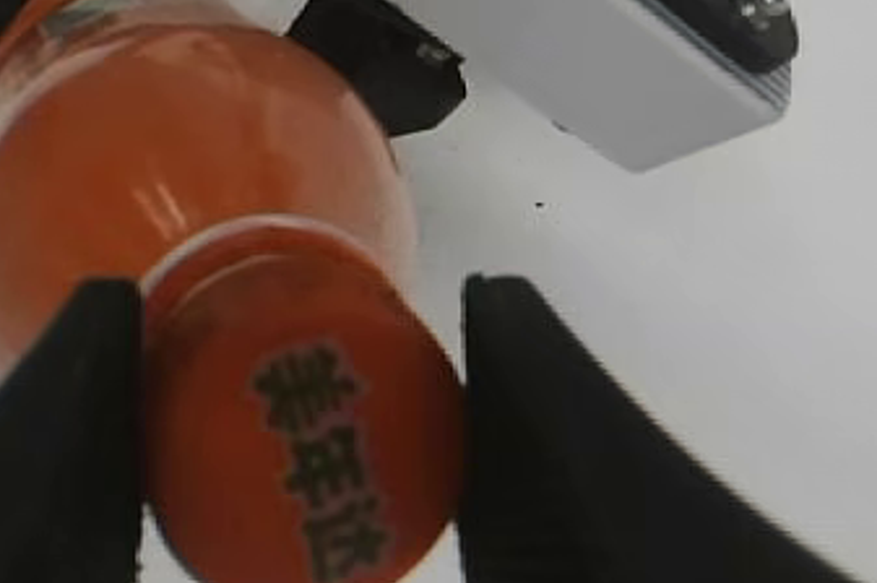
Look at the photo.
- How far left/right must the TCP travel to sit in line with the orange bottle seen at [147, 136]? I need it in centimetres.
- To be in line with the orange bottle seen at [147, 136], the fingertips should slide 1.8 cm to the left.
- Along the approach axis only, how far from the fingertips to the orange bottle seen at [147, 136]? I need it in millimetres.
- The forward offset of the orange bottle seen at [147, 136] from the gripper's fingertips along the tool axis is 35 mm.
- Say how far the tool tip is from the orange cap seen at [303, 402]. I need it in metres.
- Measured from the fingertips, the orange cap seen at [303, 402] is 0.013 m away.
